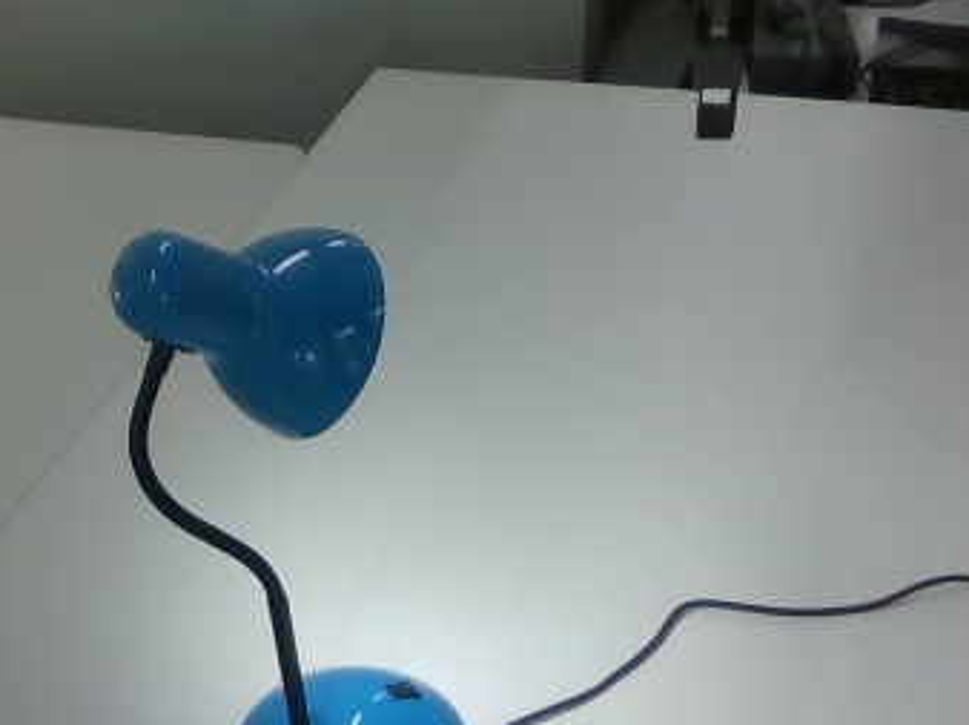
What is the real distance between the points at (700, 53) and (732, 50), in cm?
1.8
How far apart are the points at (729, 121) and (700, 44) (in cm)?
9.2
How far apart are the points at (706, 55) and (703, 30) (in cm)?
1.8
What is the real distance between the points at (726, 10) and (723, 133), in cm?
9.8
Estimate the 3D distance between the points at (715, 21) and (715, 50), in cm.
1.6
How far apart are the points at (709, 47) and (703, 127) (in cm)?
8.3
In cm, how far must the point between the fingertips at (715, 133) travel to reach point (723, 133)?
1.6
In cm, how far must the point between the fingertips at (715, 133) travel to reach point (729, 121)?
1.6
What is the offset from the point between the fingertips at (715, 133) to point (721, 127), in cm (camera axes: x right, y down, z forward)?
-0.1, 0.1, -1.8
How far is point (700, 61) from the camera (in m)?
0.990
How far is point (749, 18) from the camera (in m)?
0.999
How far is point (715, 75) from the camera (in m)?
1.012
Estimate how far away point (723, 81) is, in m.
1.013
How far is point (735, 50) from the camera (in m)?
0.972
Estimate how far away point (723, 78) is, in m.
1.012
